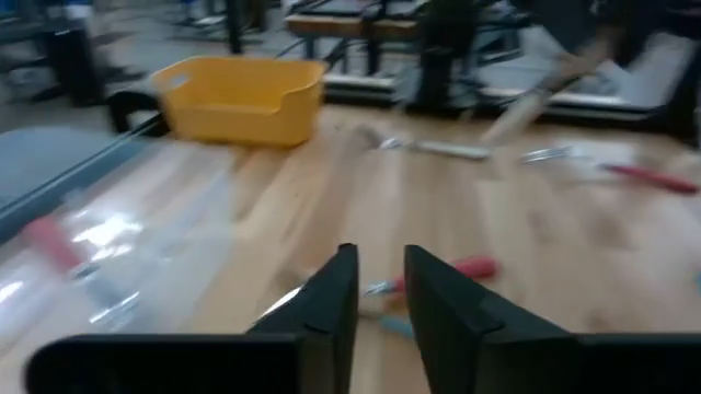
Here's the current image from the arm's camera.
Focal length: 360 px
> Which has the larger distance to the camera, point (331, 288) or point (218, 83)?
Point (218, 83) is further away.
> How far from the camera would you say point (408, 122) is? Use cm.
54.8cm or so.
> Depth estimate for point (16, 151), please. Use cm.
It's 29.2cm away.
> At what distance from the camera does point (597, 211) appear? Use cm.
It's roughly 36.3cm from the lens.
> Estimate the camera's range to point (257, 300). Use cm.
That's 25.5cm.
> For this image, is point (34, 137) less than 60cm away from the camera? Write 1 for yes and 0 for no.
1
